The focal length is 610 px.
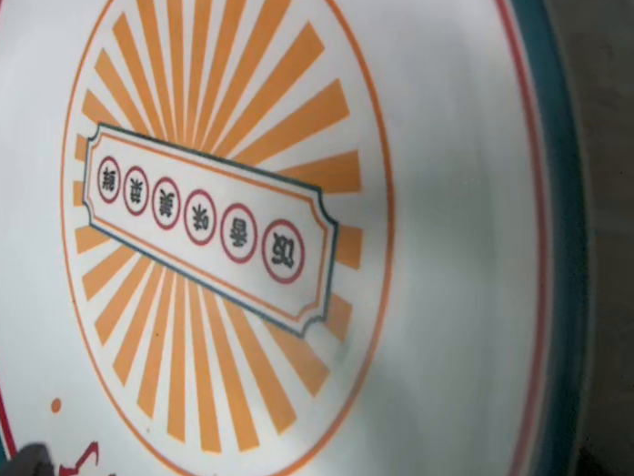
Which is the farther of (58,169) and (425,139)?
(58,169)

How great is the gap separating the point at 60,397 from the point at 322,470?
99 millimetres

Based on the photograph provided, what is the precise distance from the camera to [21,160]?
0.193 metres

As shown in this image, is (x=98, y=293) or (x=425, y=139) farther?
(x=98, y=293)

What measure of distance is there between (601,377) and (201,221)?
0.087m

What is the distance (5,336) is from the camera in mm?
199

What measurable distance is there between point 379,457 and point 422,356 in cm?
2.0

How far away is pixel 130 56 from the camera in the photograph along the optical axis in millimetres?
157

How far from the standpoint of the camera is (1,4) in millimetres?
184

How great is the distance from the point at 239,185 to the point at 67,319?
84mm

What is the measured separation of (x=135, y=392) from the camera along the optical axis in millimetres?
166

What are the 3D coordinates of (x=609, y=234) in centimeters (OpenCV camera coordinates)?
(4.3, -0.1, 9.4)

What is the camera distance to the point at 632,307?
93mm

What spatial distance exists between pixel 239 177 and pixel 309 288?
0.029 metres

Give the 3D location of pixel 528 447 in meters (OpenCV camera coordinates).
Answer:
(0.028, 0.025, 0.087)

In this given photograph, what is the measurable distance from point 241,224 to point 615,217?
2.91 inches

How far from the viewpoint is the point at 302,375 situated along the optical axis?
12.7 centimetres

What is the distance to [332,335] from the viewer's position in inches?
4.75

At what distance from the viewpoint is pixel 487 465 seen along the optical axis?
0.309 feet

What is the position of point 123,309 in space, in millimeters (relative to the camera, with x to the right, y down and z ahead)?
(-52, 17, 169)
